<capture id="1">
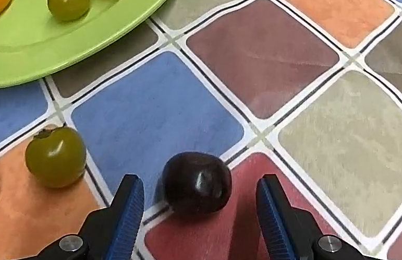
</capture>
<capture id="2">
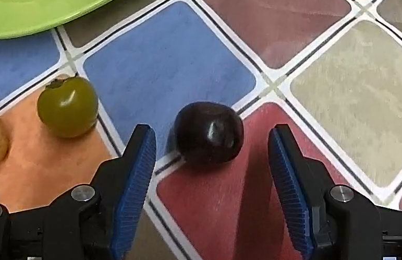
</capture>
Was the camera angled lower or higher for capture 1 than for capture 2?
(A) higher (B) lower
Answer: A
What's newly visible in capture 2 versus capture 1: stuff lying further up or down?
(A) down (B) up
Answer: A
